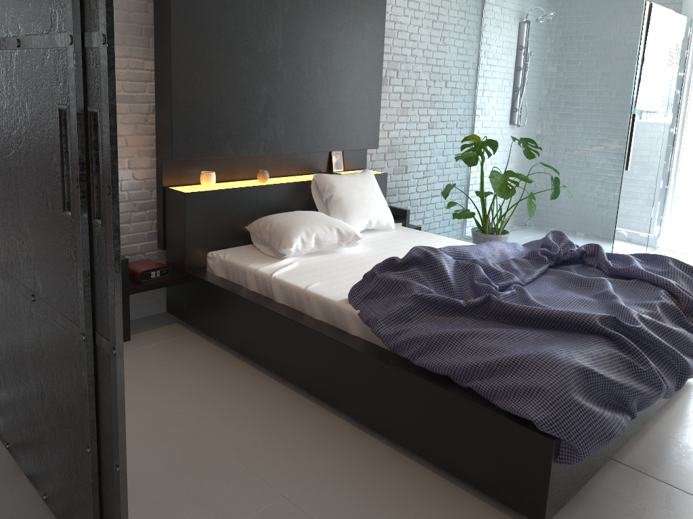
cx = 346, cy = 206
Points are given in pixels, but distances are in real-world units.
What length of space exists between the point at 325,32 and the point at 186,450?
8.70 ft

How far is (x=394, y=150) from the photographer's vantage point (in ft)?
15.9

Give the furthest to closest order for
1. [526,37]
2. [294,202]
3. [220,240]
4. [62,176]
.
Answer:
1. [526,37]
2. [294,202]
3. [220,240]
4. [62,176]

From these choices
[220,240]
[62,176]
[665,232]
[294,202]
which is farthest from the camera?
[665,232]

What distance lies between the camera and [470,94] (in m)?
5.47

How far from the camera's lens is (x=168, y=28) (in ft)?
10.2

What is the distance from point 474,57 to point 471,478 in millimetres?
4137

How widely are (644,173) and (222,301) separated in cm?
380

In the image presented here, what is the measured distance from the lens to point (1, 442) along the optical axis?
2231mm

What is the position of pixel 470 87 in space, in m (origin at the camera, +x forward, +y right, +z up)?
(5.46, 1.13, 1.09)

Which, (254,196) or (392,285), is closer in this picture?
(392,285)

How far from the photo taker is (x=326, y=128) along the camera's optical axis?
4.01 m

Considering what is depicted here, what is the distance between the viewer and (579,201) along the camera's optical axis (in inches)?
195

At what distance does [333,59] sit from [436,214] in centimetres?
202

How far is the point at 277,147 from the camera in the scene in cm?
374

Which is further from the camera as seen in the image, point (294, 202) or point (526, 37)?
point (526, 37)

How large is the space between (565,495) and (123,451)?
140 cm

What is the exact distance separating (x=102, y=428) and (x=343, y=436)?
1.07 metres

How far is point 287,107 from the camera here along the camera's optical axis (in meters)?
3.75

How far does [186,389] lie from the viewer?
2.68 metres

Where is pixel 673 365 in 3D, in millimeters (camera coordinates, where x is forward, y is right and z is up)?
(2224, 1217, -595)

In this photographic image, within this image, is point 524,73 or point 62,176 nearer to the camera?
point 62,176

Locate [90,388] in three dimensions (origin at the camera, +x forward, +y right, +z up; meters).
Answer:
(1.55, -0.67, -0.48)
